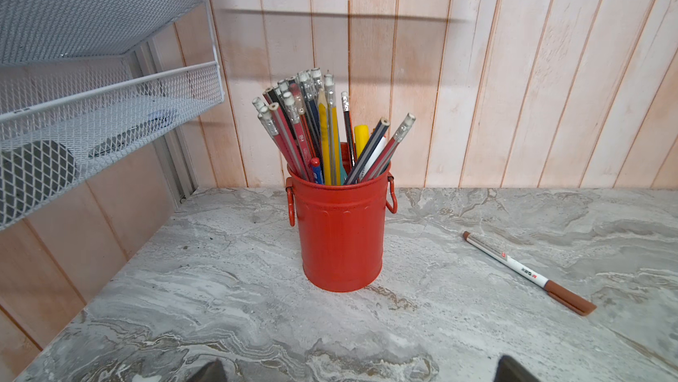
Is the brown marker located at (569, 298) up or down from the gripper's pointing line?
Down
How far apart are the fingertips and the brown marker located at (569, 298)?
Around 26.7 centimeters
